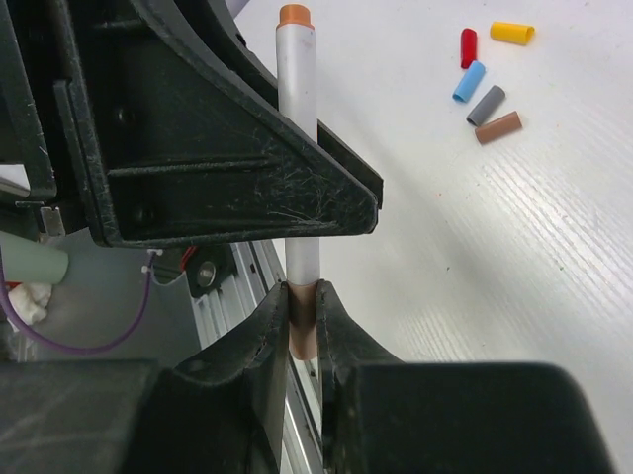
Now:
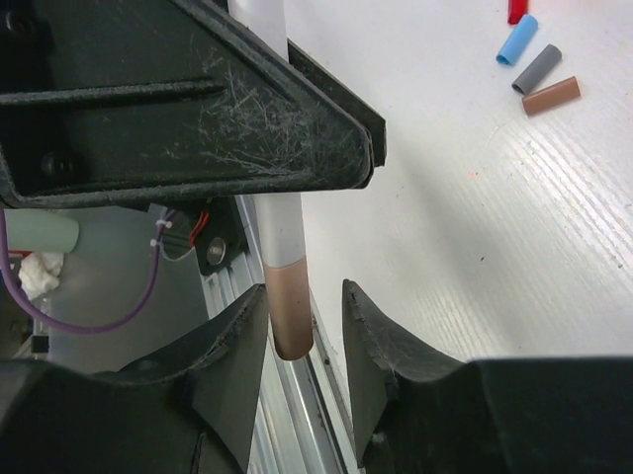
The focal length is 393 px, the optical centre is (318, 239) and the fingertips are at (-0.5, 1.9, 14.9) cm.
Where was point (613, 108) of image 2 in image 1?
[548, 137]
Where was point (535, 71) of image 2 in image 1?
[484, 107]
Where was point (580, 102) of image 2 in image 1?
[522, 132]
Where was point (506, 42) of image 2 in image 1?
[460, 84]
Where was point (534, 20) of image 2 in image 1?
[482, 65]
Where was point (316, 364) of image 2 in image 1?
[302, 377]
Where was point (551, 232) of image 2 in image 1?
[504, 242]
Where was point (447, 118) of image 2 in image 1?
[414, 147]
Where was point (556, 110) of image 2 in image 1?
[503, 139]
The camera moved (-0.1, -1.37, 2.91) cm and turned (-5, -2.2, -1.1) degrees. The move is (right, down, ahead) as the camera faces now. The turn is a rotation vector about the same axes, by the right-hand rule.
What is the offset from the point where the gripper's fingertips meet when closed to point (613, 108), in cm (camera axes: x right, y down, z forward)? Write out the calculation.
In image 1: (548, 137)
Lens distortion: small
With the camera's turn undone = (548, 137) rotated by (5, 2.2, 1.1) degrees = (578, 101)
Shift in x = 578 - 613 = -35 px
Pixels from centre = 578 - 318 = 260 px
Depth = (focal length * move right - pixels from centre * move ahead) / shift = (393 * (-0.1) - 260 * 2.91) / (-35) = (-39.3 - 756.6) / (-35) = -795.9 / (-35) = 22.7 cm
Right of the camera: about 17.4 cm
Down from the camera: about -7.8 cm
Offset = (right, down, depth) - fingertips = (17.4, -7.8, 22.7) - (-0.5, 1.9, 14.9) = (17.9, -9.7, 7.8) cm
Would closing now pinch that exact spot? no
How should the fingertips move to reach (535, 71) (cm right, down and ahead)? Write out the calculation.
In image 1: (484, 107)
Lens distortion: small
With the camera's turn undone = (484, 107) rotated by (5, 2.2, 1.1) degrees = (511, 68)
Shift in x = 511 - 535 = -24 px
Pixels from centre = 511 - 318 = 193 px
Depth = (focal length * move right - pixels from centre * move ahead) / shift = (393 * (-0.1) - 193 * 2.91) / (-24) = (-39.3 - 561.63) / (-24) = -600.93 / (-24) = 25.0 cm
Right of the camera: about 14.1 cm
Down from the camera: about -10.9 cm
Offset = (right, down, depth) - fingertips = (14.1, -10.9, 25.0) - (-0.5, 1.9, 14.9) = (14.6, -12.8, 10.1) cm
Would closing now pinch that exact spot? no
